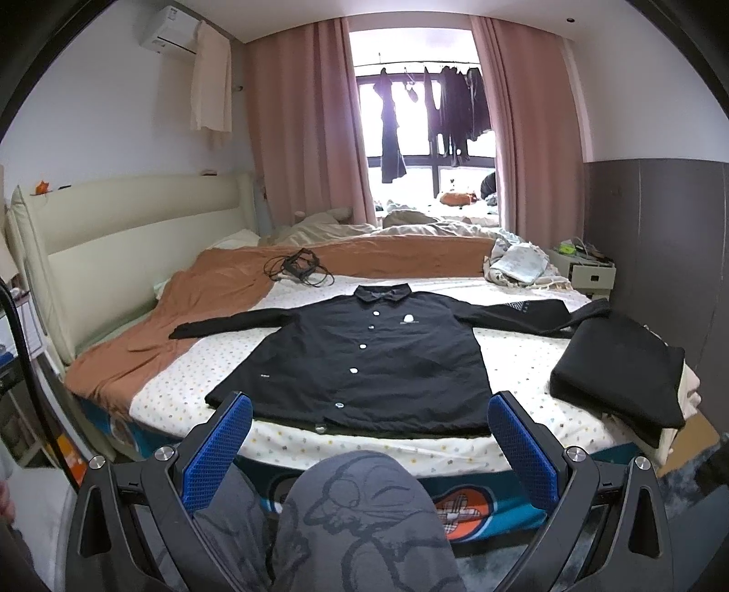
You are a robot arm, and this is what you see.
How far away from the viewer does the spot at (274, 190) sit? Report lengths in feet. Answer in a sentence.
Seen from the camera, the spot at (274, 190) lies at a depth of 6.3 ft.

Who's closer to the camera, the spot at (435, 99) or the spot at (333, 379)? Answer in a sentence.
Of the spot at (435, 99) and the spot at (333, 379), nearest the camera position is the spot at (333, 379).

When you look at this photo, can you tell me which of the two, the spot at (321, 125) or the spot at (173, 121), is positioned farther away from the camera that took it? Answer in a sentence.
Out of the spot at (321, 125) and the spot at (173, 121), the one further from the camera is the spot at (321, 125).

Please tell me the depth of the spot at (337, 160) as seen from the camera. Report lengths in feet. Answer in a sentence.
The z-distance from the camera to the spot at (337, 160) is 5.8 ft.

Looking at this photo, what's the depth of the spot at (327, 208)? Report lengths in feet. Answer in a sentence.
Measured from the camera, the spot at (327, 208) is 6.4 ft away.

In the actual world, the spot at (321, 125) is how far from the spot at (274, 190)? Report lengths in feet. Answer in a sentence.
A straight line from the spot at (321, 125) to the spot at (274, 190) would be 2.0 ft long.

